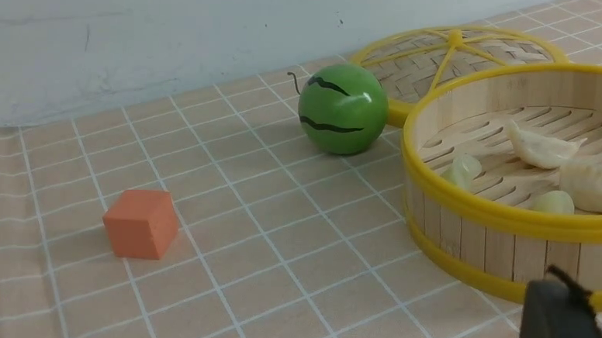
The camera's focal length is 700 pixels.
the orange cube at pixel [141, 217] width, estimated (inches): 2.0
